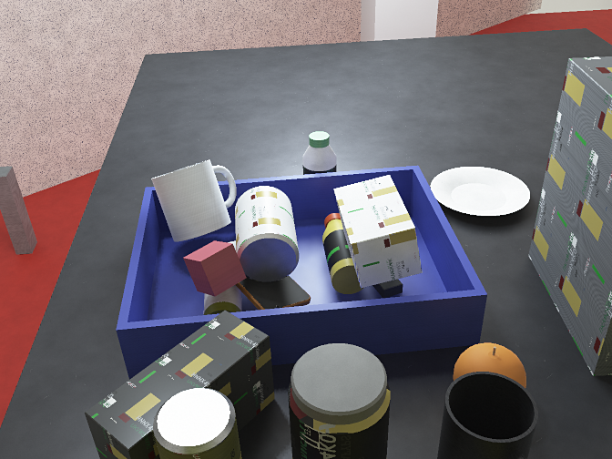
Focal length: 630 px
> Of the jar at (x=339, y=404) and the spot at pixel (x=95, y=300), which one is farther from the camera? Tell me briefly.
The spot at pixel (x=95, y=300).
> The spot at pixel (x=301, y=409) — depth? Tell me briefly.
Estimated at 50.7 centimetres.
> the depth at the spot at pixel (x=566, y=439)? Tell me briefly.
Depth: 62.4 centimetres.
